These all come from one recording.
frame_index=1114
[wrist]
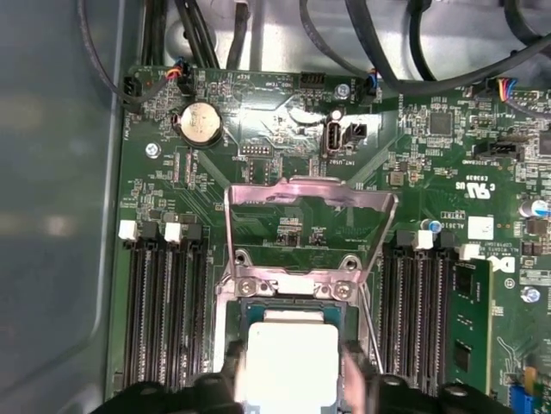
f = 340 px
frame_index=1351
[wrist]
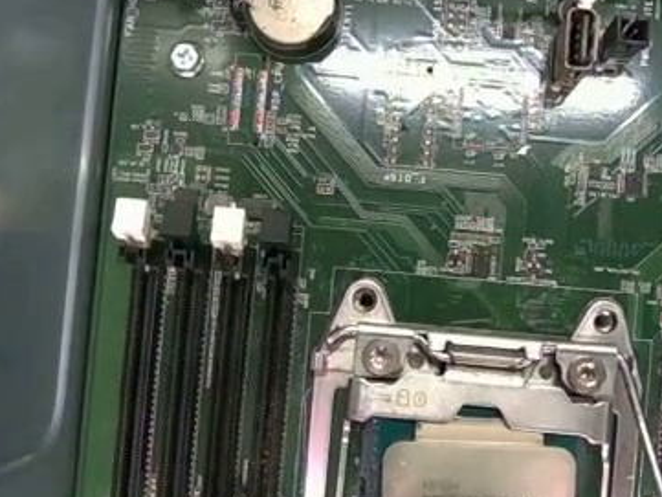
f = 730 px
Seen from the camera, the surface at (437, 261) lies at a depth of 0.169 m.
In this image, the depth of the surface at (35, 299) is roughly 0.154 m.
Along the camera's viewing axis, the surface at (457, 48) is 0.173 m out.
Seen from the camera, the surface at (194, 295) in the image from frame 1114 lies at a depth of 0.167 m.
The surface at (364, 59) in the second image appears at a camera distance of 0.175 m.
